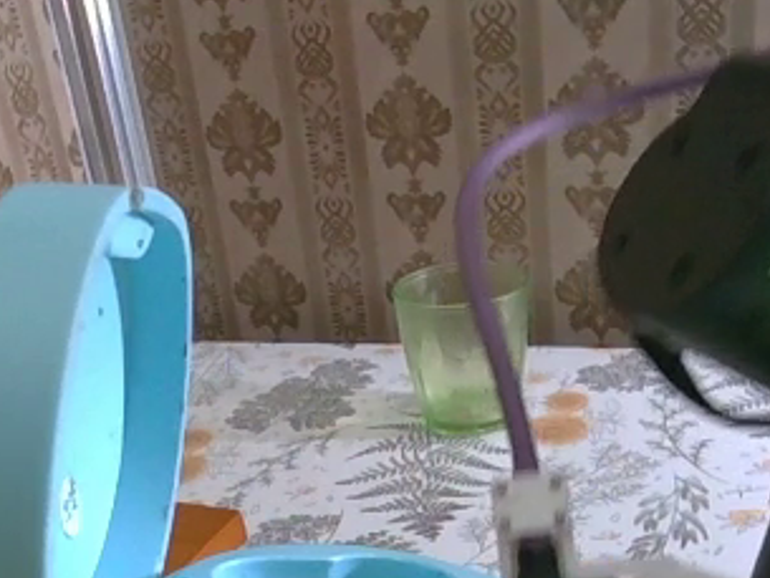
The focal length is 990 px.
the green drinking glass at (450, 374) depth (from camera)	59.7 cm
